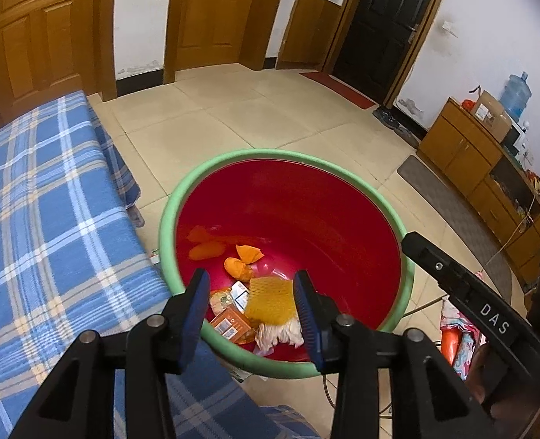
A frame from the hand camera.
Operator: What's the camera's distance to the blue-and-white packet near 240,293?
Robot: Around 38.9 centimeters.
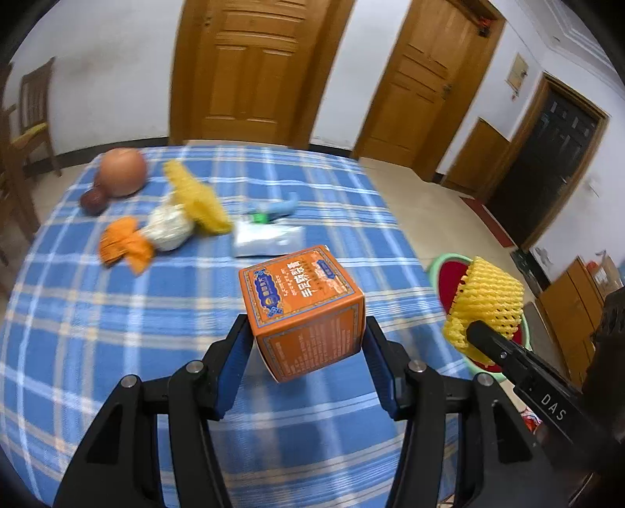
Operator: What's the camera's distance to pixel 191,72?
Robot: Around 106.1 centimeters.
